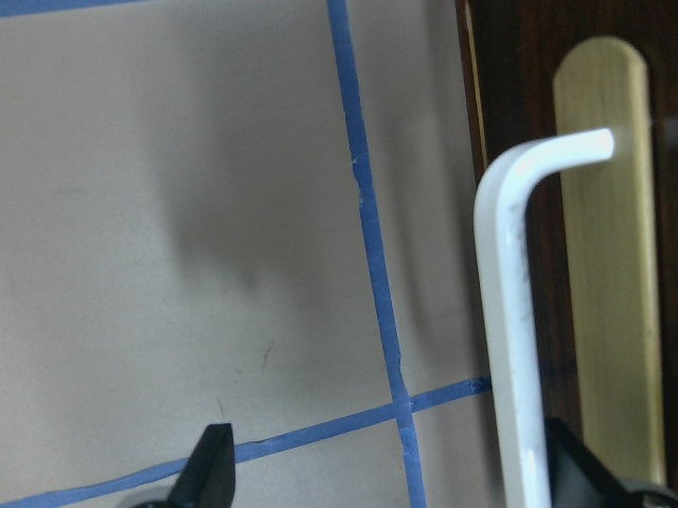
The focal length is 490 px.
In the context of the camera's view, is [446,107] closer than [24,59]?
No

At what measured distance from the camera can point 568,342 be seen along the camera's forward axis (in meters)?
0.188

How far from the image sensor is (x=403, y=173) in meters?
0.271

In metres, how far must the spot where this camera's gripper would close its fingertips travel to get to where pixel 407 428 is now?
0.144

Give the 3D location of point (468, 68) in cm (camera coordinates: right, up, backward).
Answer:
(6.7, 10.0, -26.1)

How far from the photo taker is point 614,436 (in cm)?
17.1

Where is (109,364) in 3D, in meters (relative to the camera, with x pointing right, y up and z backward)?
(-0.120, -0.056, -0.254)

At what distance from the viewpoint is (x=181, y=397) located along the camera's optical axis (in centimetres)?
26.5

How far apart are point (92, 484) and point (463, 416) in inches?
8.38

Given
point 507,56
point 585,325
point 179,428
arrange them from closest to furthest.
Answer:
1. point 585,325
2. point 507,56
3. point 179,428

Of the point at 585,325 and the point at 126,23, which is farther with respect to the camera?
the point at 126,23

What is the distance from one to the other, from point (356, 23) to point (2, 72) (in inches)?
6.70

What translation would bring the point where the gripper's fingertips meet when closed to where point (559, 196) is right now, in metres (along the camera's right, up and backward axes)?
(0.068, 0.080, -0.022)

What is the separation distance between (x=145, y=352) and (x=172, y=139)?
111 mm

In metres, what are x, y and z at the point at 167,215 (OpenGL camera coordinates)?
(-0.088, 0.021, -0.249)

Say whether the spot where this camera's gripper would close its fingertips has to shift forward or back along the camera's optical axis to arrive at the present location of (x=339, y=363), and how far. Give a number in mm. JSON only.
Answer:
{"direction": "forward", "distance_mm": 120}

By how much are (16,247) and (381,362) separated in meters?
0.198

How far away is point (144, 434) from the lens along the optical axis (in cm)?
26.3

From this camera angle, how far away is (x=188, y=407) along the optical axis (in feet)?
0.873

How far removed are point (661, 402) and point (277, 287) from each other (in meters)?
0.179

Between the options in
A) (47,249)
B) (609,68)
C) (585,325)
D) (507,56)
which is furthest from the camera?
(47,249)

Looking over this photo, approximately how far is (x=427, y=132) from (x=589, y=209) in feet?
0.402

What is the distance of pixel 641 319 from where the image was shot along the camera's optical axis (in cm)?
15.2

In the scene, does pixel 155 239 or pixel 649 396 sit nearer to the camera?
pixel 649 396

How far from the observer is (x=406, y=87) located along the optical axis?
0.867 feet

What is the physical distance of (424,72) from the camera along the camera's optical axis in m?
0.265

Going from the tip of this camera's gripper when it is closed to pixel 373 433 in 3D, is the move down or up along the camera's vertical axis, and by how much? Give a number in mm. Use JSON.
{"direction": "down", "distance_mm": 48}
